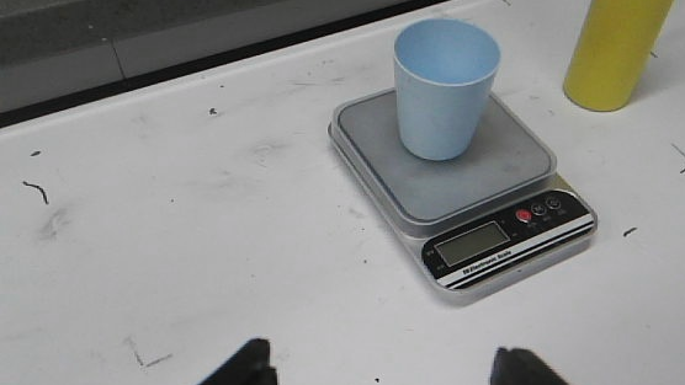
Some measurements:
Prompt: Would the cup be cut away before the middle if you cropped the photo bit by bit from its right side?
Response: Yes

Prompt: Which half of the picture (right or left) would you mask so that the cup disappears?
Response: Right

